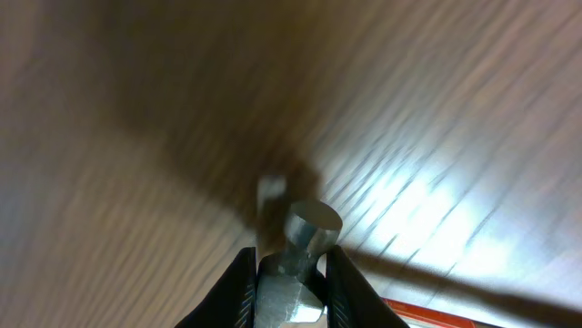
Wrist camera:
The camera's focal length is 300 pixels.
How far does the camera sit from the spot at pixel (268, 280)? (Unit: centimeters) That's 8.6 centimeters.
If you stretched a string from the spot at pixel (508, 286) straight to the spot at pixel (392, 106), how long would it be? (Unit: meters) Around 0.087 meters.
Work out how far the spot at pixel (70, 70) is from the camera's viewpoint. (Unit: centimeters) 8.8 centimeters or so.
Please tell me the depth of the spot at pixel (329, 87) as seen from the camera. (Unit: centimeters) It's roughly 8.6 centimeters from the lens.
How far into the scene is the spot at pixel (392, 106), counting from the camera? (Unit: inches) 3.4 inches from the camera.
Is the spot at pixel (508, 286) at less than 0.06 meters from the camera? No
